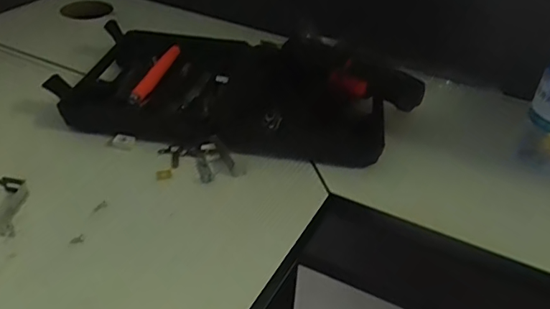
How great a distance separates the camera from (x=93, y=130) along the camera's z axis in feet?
1.775

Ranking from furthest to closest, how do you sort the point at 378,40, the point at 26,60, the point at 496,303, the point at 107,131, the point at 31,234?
the point at 378,40, the point at 26,60, the point at 107,131, the point at 496,303, the point at 31,234

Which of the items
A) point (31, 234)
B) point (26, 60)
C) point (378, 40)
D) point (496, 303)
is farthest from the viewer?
point (378, 40)

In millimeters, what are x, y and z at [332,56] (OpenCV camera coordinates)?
(66, -113, 592)

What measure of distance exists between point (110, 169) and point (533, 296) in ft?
1.324

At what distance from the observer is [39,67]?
645 mm

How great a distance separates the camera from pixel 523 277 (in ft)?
1.448

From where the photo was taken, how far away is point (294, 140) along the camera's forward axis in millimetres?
596

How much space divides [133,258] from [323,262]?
0.239 metres

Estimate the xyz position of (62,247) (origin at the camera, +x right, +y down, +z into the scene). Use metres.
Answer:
(-0.172, 0.075, 0.416)

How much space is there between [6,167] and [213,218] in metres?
0.199

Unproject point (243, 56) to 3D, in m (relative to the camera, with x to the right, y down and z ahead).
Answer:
(-0.041, -0.124, 0.654)

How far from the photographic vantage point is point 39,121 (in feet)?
1.785

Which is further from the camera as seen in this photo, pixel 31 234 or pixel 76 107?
pixel 76 107

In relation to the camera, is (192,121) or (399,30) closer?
(192,121)

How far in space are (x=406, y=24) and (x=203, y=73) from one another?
27.9 centimetres

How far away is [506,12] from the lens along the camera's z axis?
0.469 metres

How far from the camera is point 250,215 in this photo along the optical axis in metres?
0.473

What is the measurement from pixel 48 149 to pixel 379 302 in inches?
15.15

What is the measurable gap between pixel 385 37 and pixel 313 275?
1.186 feet

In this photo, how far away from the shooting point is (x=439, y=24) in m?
0.610

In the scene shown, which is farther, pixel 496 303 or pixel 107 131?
pixel 107 131

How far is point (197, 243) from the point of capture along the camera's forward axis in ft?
1.467
